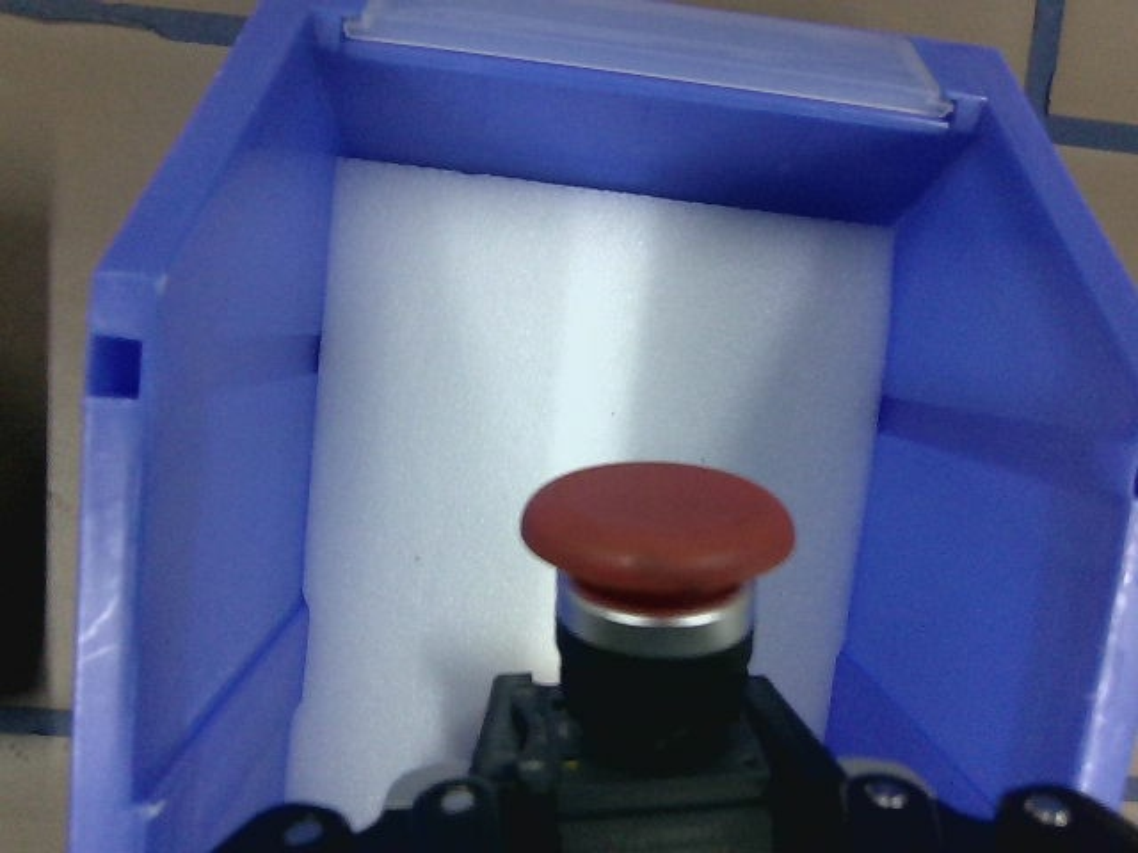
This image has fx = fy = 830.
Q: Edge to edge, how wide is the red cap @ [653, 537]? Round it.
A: 4 centimetres
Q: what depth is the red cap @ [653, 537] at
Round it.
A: 13 centimetres
